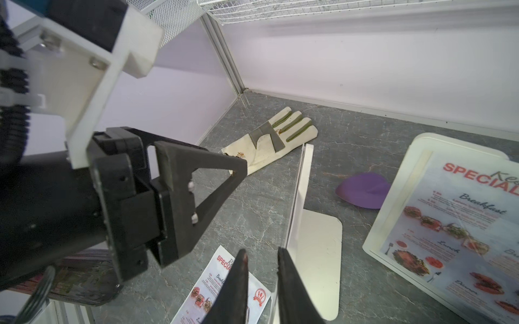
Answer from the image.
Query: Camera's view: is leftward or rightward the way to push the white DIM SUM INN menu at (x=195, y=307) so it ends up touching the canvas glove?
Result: rightward
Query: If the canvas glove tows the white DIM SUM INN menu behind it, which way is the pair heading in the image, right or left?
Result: right
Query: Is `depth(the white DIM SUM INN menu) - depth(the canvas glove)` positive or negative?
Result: negative
